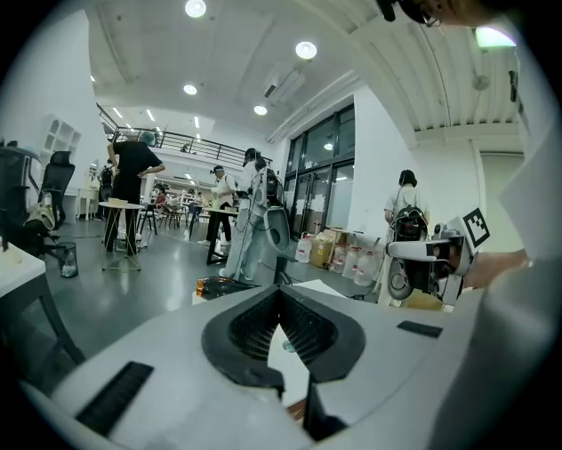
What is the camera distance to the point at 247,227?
4.386 ft

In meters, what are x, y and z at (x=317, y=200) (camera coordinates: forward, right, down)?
(4.060, 1.162, -0.766)

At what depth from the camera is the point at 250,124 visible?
5742 mm

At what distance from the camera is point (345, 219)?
3.275 metres

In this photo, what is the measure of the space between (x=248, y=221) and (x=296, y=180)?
13.364 feet

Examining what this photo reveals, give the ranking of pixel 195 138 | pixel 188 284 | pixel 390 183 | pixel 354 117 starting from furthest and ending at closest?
pixel 195 138 > pixel 354 117 > pixel 390 183 > pixel 188 284

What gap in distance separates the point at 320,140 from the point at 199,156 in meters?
5.019

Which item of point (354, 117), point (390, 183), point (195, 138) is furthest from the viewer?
point (195, 138)

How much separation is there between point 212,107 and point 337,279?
810.9 centimetres

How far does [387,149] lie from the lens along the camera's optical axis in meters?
2.042

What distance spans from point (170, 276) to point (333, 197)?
3903mm

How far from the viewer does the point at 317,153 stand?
438.7cm

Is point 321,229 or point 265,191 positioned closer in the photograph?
point 265,191

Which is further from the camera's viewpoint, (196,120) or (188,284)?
(196,120)

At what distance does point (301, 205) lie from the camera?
460.6 centimetres

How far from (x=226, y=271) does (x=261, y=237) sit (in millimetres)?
547

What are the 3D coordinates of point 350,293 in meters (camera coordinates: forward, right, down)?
(1.514, 0.900, 0.897)

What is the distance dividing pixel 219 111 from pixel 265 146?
9.720 feet

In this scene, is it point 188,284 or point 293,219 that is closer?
point 188,284

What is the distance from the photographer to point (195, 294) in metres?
0.367

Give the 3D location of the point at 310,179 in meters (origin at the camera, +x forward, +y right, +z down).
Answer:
(4.295, 1.012, -1.547)

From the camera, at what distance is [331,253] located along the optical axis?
238.9cm

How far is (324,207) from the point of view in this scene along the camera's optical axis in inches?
149.63
